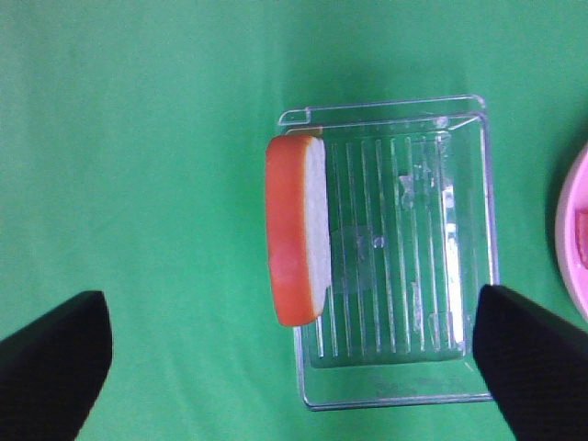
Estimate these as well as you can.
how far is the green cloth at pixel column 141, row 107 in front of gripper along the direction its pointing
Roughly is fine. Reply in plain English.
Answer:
The green cloth at pixel column 141, row 107 is 24 cm ahead.
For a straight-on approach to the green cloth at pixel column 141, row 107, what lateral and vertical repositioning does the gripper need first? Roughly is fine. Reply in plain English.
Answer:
Shift it 11 cm to the left and 2 cm up.
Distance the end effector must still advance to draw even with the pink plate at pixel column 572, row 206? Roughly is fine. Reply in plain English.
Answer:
18 cm or so.
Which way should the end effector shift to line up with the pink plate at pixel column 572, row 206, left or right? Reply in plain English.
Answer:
I'm going with right.
